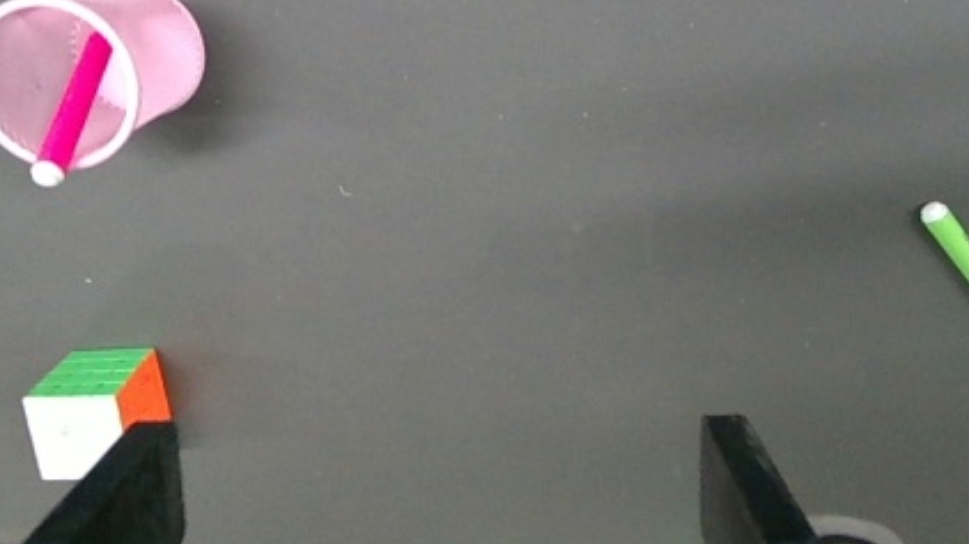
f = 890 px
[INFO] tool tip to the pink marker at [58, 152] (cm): 35
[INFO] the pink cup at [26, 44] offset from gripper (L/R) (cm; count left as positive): 25
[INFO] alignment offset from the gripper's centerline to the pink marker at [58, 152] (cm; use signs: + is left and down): [21, -3]
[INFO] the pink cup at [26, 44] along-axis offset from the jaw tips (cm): 33
